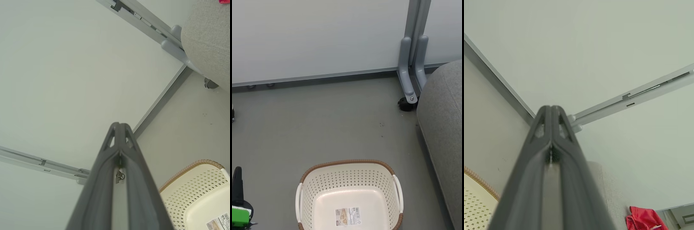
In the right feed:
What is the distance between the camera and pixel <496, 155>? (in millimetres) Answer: 715 mm
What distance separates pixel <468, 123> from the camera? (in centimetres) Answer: 64.3 cm
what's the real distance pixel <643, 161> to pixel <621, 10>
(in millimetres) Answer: 790 mm
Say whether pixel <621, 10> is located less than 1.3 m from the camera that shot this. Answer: Yep
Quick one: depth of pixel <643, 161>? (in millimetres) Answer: 1161 mm
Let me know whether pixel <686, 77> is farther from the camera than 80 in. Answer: Nope
